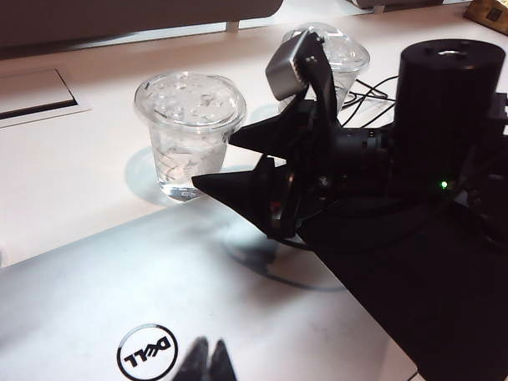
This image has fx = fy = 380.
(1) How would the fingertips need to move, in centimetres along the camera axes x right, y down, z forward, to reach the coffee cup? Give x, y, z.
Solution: -3.8, -9.2, 21.3
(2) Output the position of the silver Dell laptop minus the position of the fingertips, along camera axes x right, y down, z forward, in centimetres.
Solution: -9.6, 4.5, 17.7
